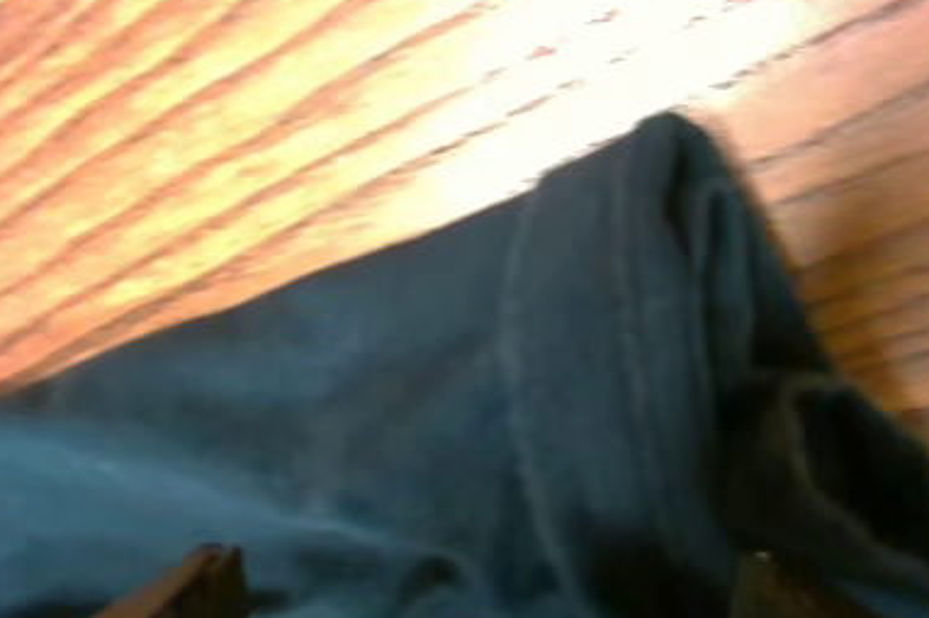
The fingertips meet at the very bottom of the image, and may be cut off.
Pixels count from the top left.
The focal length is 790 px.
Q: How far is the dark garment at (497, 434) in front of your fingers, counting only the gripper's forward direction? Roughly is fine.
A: 4cm
